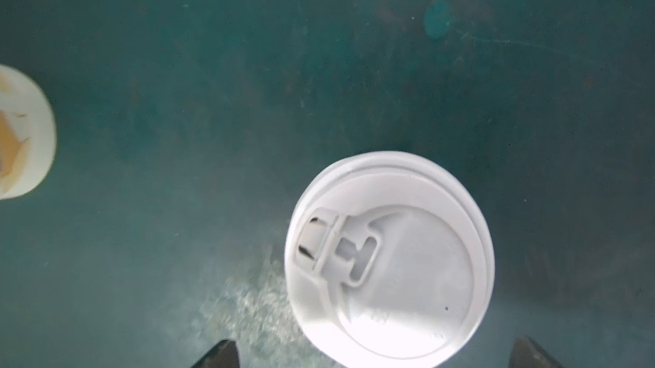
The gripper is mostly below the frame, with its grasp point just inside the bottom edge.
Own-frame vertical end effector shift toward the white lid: Up
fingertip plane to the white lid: 3.0 centimetres
